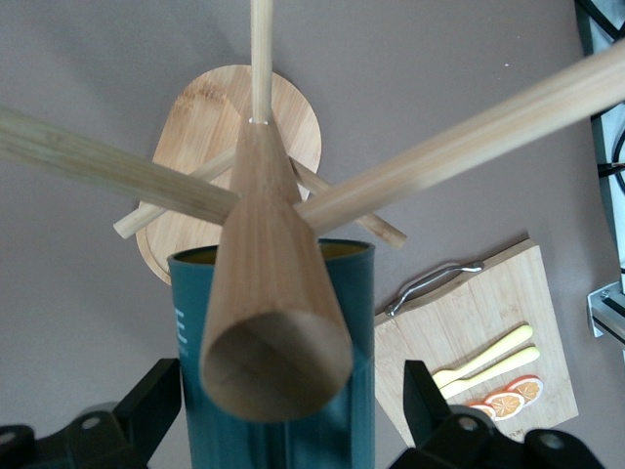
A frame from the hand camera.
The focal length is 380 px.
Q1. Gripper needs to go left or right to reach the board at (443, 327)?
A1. right

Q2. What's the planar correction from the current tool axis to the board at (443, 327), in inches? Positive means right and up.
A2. (6.2, -2.5)

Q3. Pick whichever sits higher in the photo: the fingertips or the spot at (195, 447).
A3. the fingertips

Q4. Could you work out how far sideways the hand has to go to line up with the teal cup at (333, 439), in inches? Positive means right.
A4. 0.6

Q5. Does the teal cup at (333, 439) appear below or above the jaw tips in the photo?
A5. below

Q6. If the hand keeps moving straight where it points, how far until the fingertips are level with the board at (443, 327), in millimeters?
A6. 264

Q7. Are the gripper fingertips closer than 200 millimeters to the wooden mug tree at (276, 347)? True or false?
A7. true

